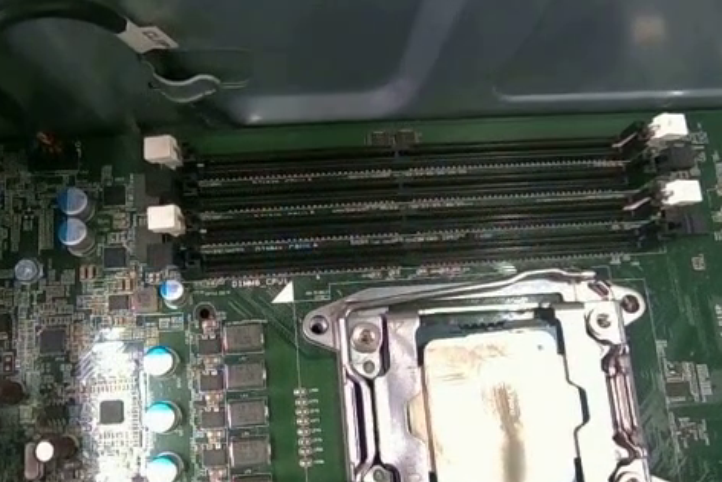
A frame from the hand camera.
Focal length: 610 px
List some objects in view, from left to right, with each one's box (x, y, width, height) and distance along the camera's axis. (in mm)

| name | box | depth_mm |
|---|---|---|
| cylindrical capacitor | [14, 257, 29, 28] | 171 |
| cylindrical capacitor | [35, 435, 43, 29] | 154 |
| cylindrical capacitor | [57, 187, 38, 35] | 170 |
| cylindrical capacitor | [58, 217, 38, 40] | 168 |
| cylindrical capacitor | [144, 401, 36, 32] | 160 |
| cylindrical capacitor | [144, 346, 35, 32] | 163 |
| cylindrical capacitor | [159, 278, 28, 31] | 166 |
| black RAM slot | [187, 176, 442, 35] | 184 |
| black RAM slot | [188, 230, 464, 45] | 184 |
| black RAM slot | [193, 129, 451, 48] | 180 |
| black RAM slot | [196, 164, 433, 35] | 182 |
| black RAM slot | [199, 205, 425, 40] | 181 |

